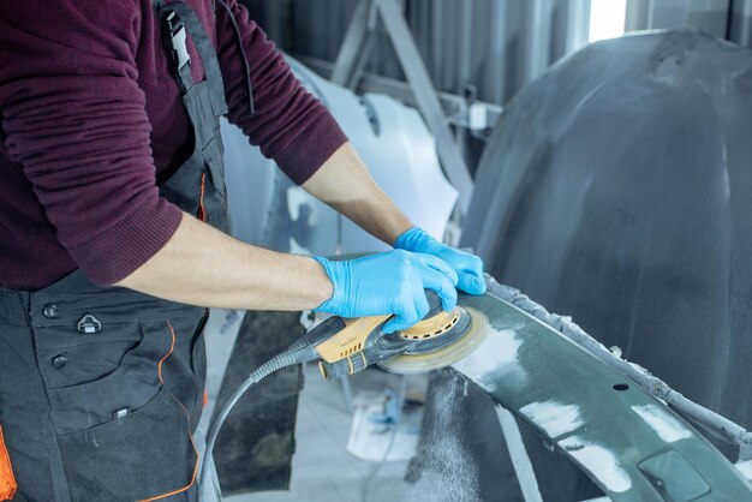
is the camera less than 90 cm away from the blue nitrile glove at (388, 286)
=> no
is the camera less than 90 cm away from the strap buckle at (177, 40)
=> no
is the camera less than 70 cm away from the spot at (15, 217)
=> no
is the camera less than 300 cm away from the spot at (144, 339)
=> yes
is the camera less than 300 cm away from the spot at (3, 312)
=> yes
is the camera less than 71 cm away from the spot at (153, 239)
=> no
